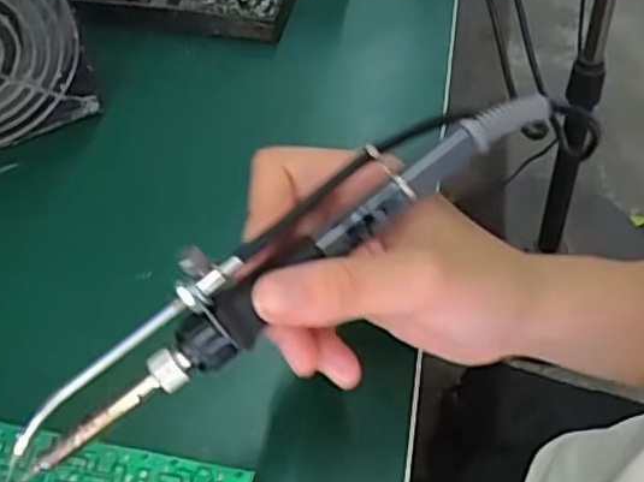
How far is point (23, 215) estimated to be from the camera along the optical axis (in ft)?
1.31

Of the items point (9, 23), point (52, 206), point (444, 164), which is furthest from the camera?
point (52, 206)

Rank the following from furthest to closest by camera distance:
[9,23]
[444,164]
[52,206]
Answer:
[52,206] > [9,23] > [444,164]

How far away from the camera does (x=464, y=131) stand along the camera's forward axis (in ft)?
0.84

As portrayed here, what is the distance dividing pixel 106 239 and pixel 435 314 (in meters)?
0.22

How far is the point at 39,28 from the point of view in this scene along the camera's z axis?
0.37 m

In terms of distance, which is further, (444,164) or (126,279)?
(126,279)

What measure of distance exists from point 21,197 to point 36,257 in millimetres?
33

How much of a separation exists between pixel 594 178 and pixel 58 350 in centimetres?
116.1

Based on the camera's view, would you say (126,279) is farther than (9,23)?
Yes

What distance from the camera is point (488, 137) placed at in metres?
0.26

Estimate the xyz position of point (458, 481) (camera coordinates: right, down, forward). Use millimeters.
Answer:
(92, 159, 521)

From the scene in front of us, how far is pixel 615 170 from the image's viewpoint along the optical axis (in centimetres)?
138.9

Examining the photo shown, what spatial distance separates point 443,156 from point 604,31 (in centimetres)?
76.6

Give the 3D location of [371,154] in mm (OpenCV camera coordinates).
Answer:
(17, -29, 251)

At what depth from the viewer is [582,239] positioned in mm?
1285

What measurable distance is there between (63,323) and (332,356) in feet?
0.69

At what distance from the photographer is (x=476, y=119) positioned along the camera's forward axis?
259mm

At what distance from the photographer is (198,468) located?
28.0 centimetres

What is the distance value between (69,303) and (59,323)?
0.01 m

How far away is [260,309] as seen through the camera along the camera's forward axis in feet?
0.78

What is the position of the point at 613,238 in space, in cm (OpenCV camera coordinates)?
(50.8, -0.5, 131.0)
